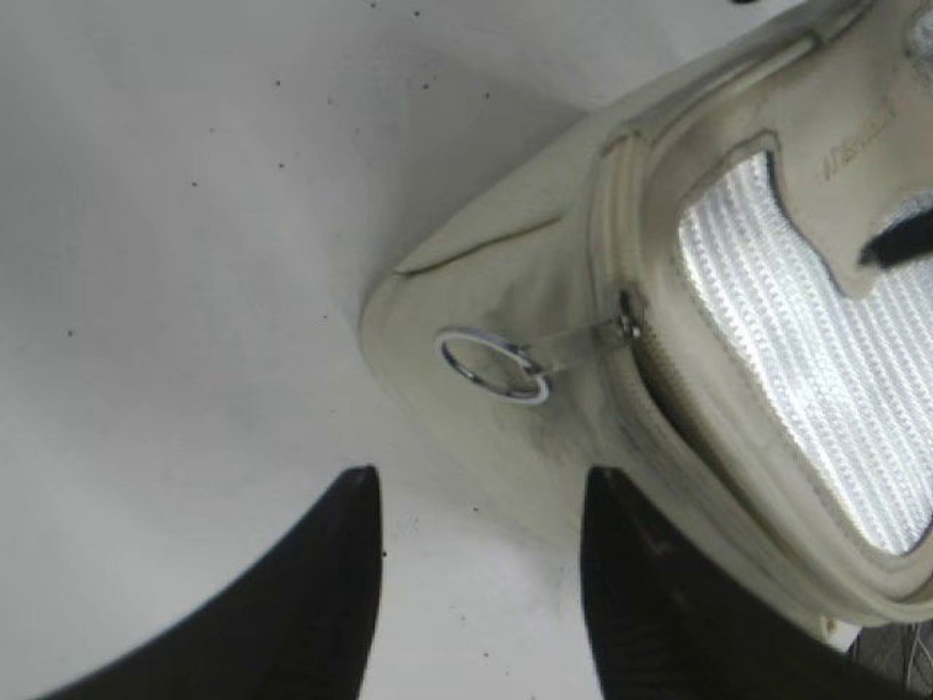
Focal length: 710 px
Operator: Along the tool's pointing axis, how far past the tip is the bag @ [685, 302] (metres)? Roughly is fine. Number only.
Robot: 0.05
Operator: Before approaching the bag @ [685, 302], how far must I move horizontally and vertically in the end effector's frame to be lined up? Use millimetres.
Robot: 46 to the right / 20 up
